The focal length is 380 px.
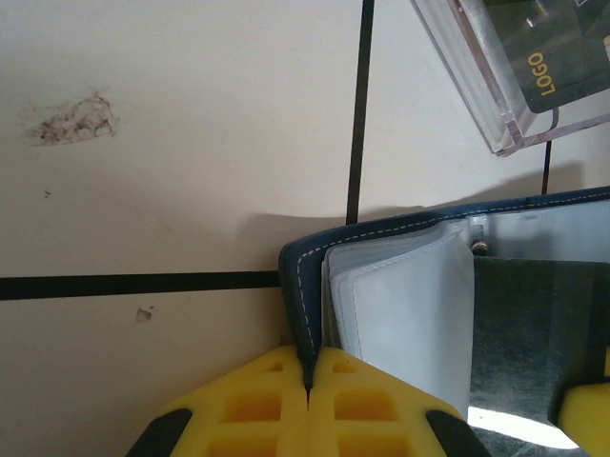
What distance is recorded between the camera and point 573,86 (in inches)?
4.67

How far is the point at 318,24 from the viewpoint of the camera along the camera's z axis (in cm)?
9.2

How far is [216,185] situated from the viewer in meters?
0.082

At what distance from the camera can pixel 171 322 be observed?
7.9 centimetres

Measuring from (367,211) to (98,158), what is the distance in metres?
0.066

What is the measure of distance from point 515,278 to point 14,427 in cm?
12.8

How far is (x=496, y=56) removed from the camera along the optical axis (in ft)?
0.387

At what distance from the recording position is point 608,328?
119 mm

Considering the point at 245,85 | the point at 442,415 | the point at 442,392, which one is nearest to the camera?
the point at 442,415

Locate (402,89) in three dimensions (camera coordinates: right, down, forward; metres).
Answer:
(0.029, -0.041, 0.108)

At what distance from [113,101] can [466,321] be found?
109mm

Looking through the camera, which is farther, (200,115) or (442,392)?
(442,392)

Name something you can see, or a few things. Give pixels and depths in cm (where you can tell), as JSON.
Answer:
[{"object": "clear box", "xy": [477, 87]}, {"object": "dark card marked LOGO", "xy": [548, 67], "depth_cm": 11.7}]

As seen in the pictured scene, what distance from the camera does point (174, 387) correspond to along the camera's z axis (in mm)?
81

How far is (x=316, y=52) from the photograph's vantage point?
0.302 ft

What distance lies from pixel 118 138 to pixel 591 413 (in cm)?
14.9

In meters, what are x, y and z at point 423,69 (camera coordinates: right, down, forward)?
(0.036, -0.048, 0.112)

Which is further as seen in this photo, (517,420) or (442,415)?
(517,420)
